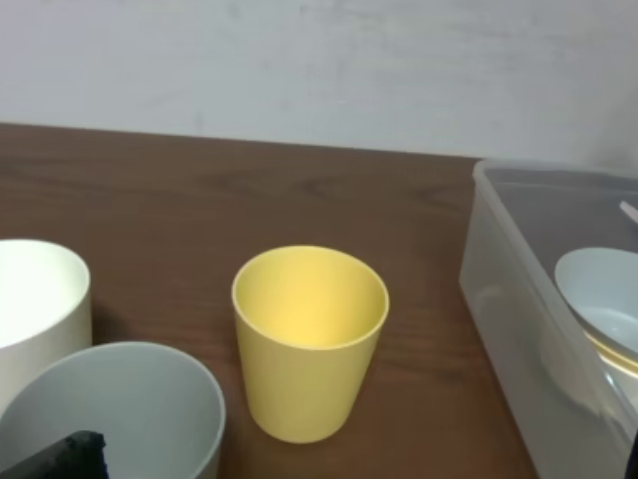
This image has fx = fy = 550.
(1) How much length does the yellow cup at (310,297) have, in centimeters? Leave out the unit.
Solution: 10.2
